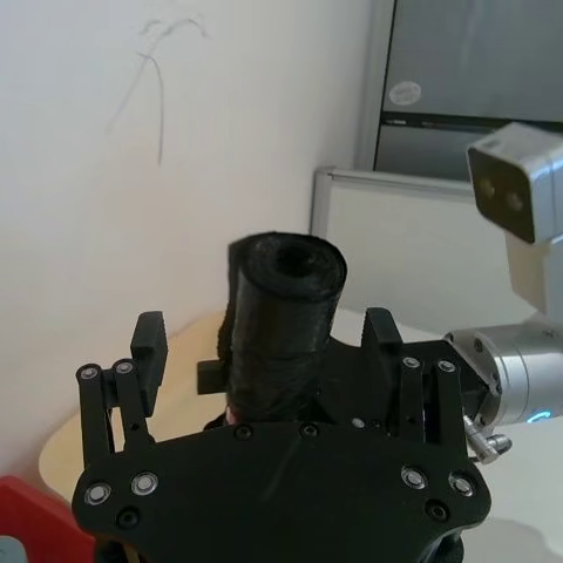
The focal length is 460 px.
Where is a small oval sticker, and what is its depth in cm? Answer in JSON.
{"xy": [406, 93], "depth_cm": 92.5}
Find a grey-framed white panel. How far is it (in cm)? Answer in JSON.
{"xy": [409, 251], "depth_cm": 84.4}
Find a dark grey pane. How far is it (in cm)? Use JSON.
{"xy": [509, 65], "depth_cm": 83.4}
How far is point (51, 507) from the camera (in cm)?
38.2
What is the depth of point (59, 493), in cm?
43.6
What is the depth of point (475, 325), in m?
0.84
